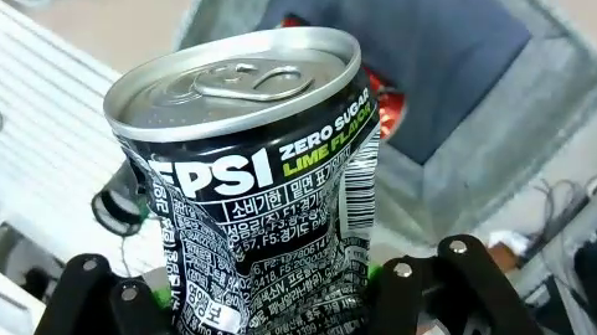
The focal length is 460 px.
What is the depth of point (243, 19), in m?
0.380
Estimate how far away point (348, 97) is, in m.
0.103
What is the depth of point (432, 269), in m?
0.113
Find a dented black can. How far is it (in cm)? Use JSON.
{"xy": [252, 195], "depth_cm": 9.8}
